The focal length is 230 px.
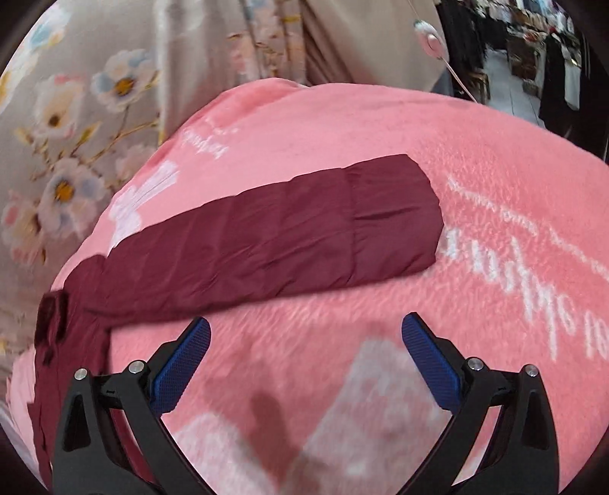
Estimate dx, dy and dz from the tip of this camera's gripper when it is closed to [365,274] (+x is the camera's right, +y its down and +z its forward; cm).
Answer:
(4.0, -1.8, 2.2)

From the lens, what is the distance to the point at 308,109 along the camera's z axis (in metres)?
0.441

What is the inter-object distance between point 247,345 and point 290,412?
0.061 metres

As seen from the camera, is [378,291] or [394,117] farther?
[394,117]

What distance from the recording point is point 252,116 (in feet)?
1.784

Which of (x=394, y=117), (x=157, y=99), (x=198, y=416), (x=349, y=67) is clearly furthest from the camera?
(x=349, y=67)

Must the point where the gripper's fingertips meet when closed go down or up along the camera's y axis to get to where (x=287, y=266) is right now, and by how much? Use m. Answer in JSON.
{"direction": "up", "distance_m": 0.022}

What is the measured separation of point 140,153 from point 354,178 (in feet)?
2.068

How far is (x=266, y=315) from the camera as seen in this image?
0.171 metres

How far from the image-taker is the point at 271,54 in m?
0.521

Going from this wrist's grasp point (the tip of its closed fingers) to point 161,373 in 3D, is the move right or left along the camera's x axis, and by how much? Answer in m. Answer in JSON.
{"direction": "left", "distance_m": 0.052}

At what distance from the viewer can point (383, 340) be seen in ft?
0.423

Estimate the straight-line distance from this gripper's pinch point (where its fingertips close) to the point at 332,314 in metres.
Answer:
0.031

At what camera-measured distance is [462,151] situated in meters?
0.192

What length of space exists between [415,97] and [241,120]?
0.447 metres

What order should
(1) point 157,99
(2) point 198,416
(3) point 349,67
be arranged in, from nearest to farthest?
1. (2) point 198,416
2. (1) point 157,99
3. (3) point 349,67

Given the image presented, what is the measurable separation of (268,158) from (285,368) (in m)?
0.324

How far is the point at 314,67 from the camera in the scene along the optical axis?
601 mm

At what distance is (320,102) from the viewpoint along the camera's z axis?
44.4cm

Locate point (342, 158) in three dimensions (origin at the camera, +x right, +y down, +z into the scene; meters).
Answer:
(0.051, -0.117, 0.292)

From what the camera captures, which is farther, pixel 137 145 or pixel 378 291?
pixel 137 145

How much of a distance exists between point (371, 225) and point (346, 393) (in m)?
0.112

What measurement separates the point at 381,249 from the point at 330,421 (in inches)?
4.48

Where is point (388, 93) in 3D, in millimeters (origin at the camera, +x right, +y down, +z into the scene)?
(160, -291, 353)

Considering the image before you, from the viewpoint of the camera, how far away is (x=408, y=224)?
0.149 metres

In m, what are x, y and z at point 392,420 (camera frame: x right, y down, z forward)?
(0.049, 0.096, 0.096)

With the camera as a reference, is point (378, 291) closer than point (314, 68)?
Yes
